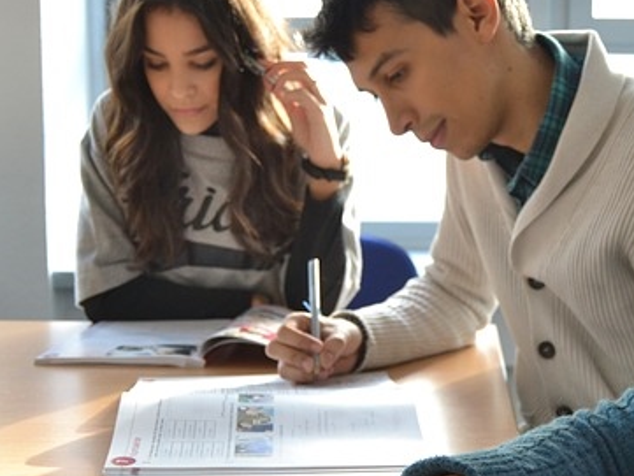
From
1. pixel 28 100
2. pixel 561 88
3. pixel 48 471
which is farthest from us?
pixel 28 100

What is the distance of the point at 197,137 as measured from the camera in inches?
96.1

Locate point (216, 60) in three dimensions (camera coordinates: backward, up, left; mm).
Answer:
(-2358, 302, 170)

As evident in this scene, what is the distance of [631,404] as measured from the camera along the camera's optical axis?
1.30 metres

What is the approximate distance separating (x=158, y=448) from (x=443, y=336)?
603 mm

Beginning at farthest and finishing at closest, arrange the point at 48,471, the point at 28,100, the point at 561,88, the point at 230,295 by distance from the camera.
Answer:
1. the point at 28,100
2. the point at 230,295
3. the point at 561,88
4. the point at 48,471

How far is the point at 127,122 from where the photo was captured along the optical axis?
240 centimetres

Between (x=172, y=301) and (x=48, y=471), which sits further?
(x=172, y=301)

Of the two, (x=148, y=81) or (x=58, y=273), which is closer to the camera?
(x=148, y=81)

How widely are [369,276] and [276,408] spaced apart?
2.90ft

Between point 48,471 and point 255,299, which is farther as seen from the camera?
point 255,299

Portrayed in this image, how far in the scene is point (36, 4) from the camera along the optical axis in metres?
3.07

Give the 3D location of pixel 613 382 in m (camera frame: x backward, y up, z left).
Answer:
(-1.75, -0.18, -0.38)

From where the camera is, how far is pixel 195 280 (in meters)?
2.34

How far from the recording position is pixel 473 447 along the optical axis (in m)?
1.49

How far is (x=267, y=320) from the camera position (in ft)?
6.79

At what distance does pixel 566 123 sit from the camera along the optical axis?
1.72 meters

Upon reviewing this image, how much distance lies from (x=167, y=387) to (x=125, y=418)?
15 centimetres

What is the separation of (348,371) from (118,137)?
29.9 inches

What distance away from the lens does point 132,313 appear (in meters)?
2.28

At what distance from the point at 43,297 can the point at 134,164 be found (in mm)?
925

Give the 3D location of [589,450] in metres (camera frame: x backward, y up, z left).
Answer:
(-1.26, -0.20, -0.25)

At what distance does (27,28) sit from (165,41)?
849mm
